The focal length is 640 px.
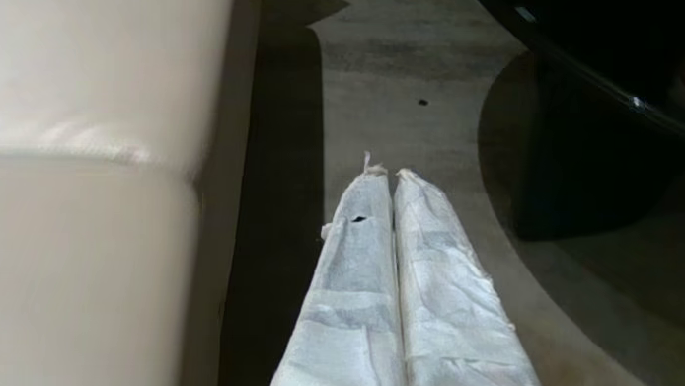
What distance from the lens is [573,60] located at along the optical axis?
567 millimetres

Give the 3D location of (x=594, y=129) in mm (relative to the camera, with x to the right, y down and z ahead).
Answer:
(316, -79, 809)

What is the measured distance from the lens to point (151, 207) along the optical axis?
424 mm

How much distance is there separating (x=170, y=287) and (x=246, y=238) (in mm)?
586

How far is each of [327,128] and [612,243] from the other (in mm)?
516

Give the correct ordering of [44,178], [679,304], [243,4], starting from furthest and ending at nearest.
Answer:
1. [679,304]
2. [243,4]
3. [44,178]

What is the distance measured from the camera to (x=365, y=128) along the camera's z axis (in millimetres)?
1164

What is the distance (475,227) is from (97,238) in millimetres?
713

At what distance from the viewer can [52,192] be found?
421 millimetres

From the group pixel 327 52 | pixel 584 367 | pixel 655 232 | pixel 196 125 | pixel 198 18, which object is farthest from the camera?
pixel 327 52

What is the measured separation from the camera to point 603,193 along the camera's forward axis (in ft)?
3.046

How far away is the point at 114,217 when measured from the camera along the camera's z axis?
0.411 meters

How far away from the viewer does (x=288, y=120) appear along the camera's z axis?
1173 mm

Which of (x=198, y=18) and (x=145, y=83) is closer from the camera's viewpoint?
(x=145, y=83)

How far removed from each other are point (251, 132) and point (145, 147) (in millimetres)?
681

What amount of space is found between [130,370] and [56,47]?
320 mm

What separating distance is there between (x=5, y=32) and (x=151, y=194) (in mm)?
236

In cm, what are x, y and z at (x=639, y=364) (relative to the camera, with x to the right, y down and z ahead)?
(40.4, 23.5, 86.4)

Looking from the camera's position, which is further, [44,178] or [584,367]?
[584,367]

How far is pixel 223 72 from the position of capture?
1.857 feet

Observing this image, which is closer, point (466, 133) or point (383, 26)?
point (466, 133)

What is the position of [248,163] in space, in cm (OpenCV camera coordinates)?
(-16.1, -4.9, 108.4)

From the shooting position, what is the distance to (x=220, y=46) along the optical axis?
22.45 inches
